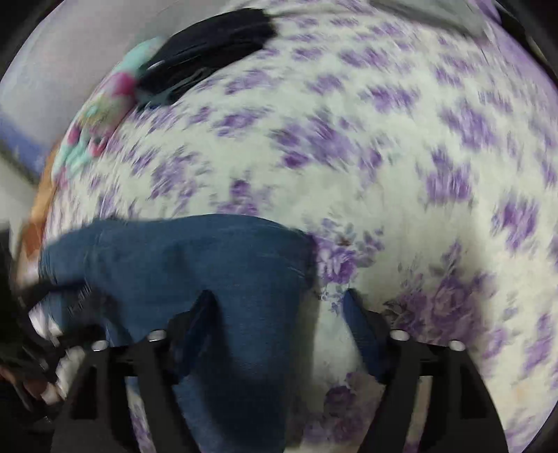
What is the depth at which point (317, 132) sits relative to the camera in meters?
0.159

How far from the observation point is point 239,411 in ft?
0.287

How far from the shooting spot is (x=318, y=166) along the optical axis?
14.7cm

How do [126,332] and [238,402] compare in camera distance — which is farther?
[126,332]

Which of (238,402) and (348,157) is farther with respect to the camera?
(348,157)

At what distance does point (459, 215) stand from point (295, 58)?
273 mm

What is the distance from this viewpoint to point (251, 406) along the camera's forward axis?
3.48 inches

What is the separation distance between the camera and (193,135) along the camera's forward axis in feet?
0.706

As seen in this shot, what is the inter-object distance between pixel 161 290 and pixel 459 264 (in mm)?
190

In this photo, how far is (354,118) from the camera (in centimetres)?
15.4

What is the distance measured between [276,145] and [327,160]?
0.154 ft

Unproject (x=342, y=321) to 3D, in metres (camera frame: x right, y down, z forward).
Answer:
(0.034, 0.046, 0.108)

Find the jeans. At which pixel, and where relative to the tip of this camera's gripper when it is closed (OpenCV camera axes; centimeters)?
[209,261], offset (-4.1, -2.3, -1.3)

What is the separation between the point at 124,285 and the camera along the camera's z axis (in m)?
0.132

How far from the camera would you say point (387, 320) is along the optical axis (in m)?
0.101

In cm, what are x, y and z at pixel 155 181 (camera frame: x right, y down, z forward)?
(-14.3, -6.4, 21.0)

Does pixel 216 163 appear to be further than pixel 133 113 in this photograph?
No

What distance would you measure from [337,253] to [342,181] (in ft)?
0.165
